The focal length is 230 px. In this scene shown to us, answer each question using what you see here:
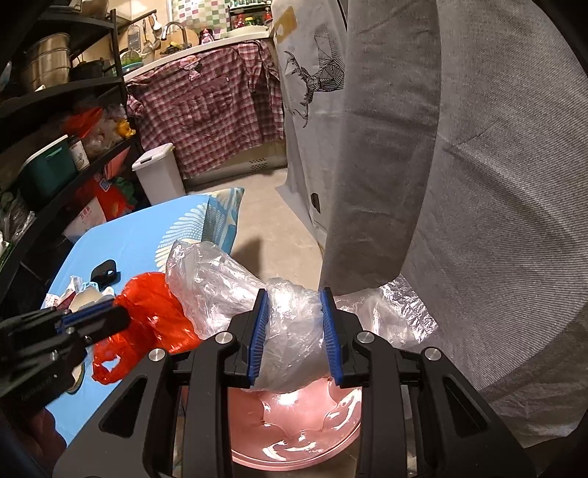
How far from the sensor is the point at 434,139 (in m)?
0.165

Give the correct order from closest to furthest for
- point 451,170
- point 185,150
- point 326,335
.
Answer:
point 326,335
point 451,170
point 185,150

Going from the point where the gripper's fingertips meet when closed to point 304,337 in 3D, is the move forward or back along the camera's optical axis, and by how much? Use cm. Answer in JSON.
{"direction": "back", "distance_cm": 2.3}

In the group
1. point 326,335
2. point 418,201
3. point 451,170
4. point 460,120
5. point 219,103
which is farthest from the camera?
point 219,103

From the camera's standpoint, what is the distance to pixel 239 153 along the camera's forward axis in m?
1.207

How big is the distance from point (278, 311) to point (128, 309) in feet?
0.337

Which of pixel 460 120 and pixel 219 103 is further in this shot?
pixel 219 103

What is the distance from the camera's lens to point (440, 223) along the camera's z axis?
178 mm

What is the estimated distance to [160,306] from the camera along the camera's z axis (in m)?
0.134

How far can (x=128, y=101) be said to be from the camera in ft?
2.501

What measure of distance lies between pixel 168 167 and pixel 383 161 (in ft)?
3.434

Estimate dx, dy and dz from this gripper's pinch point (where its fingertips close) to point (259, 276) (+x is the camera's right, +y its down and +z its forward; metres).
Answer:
(-0.112, 0.077, 0.588)

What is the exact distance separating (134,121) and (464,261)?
1.398m

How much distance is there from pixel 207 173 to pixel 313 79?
107.1 cm

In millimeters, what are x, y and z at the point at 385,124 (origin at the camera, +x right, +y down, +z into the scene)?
(94, -119, 195)

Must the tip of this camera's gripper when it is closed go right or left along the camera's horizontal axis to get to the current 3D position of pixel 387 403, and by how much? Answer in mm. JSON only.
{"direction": "right", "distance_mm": 25}

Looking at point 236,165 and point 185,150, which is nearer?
point 185,150

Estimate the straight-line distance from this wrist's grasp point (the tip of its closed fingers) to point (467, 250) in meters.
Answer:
0.143

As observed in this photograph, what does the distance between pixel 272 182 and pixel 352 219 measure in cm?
98.1

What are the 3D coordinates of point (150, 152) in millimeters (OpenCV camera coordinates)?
(-730, -453, 919)

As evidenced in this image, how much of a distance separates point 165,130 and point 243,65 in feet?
1.734

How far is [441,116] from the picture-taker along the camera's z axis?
142 millimetres

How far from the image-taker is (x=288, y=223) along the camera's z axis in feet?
2.974

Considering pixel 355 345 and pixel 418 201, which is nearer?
pixel 355 345

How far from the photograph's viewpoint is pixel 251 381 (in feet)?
0.212

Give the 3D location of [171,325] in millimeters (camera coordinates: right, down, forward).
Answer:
(-85, 58, 132)

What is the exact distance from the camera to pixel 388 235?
264 mm
